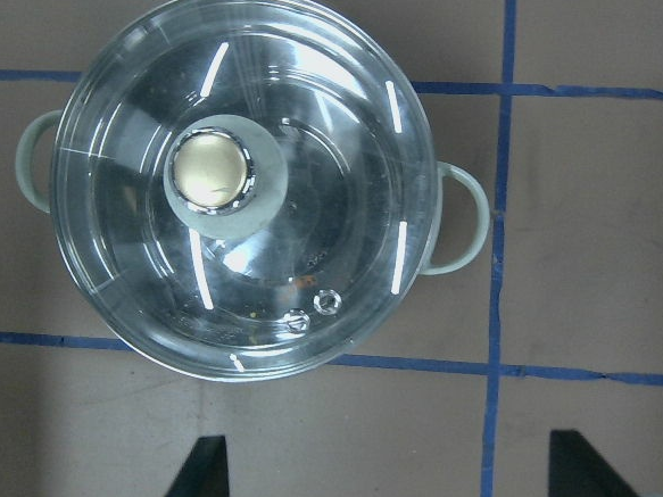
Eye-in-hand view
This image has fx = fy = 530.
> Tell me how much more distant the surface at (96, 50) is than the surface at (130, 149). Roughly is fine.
11 centimetres
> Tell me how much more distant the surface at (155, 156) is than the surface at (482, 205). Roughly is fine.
6 centimetres
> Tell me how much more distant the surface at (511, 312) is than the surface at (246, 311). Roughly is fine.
6 centimetres
